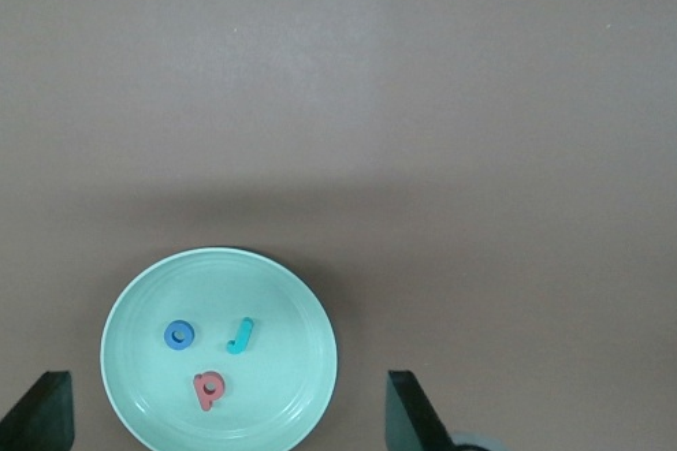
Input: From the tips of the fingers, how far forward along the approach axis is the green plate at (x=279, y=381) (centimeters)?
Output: 28.6 cm
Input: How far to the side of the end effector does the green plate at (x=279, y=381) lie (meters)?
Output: right: 0.023 m
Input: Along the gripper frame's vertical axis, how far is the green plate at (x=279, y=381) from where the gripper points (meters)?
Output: down: 0.138 m
